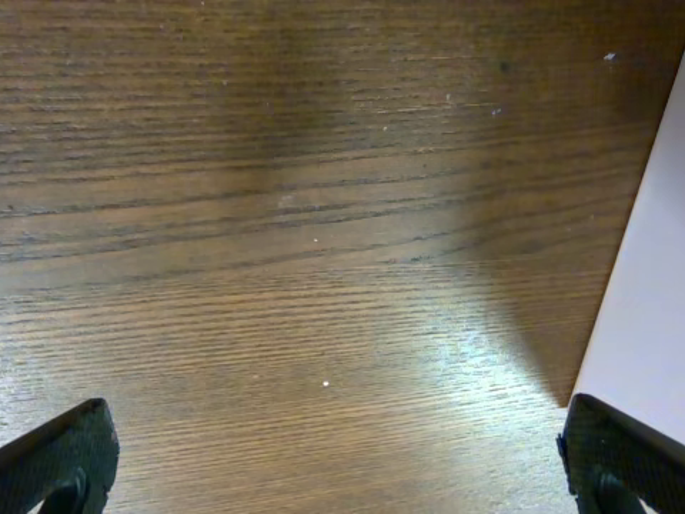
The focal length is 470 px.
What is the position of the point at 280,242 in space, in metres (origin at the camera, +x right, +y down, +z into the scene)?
(-0.018, -0.004, 0.135)

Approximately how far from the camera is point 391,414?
172 millimetres

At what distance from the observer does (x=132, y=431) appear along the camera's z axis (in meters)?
0.152

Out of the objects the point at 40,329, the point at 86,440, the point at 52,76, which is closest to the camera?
the point at 86,440

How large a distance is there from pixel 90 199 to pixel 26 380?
0.061 meters

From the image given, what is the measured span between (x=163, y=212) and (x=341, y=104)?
2.18 inches

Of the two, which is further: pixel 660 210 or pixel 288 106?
pixel 660 210

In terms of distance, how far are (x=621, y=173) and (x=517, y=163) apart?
0.127ft

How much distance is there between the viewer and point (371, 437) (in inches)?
6.89

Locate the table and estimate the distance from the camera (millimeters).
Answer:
(244, 214), 129 millimeters

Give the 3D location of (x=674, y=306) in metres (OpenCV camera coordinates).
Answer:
(0.101, 0.015, 0.139)

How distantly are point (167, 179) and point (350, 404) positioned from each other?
0.099 m

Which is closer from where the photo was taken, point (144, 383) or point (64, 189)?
point (64, 189)

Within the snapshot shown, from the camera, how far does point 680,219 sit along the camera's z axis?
13.7 cm

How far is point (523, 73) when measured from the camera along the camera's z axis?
5.06 inches

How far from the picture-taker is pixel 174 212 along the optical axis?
125mm

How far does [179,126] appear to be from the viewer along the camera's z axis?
116mm

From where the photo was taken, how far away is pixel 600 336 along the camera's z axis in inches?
6.78
